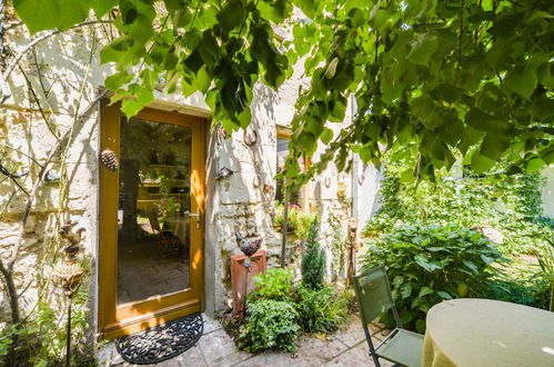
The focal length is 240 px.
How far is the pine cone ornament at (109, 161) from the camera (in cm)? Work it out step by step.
Endpoints: (109, 149), (109, 170)
Actual span ≈ 17.5 cm
Span in the image = 170 - 149 = 21 px
Depth = focal length × actual span / span in the image = 240 × 17.5 / 21 = 200.0 cm
